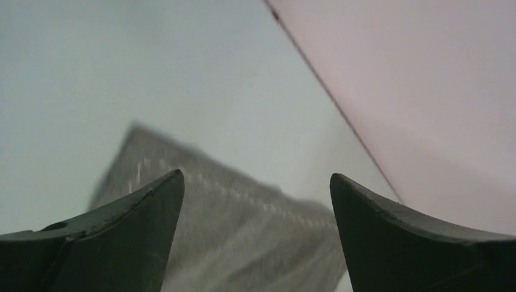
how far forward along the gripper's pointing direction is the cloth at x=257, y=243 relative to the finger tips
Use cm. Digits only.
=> 3.3
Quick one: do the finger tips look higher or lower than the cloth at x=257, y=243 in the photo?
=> higher
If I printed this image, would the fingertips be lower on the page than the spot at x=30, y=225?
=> no
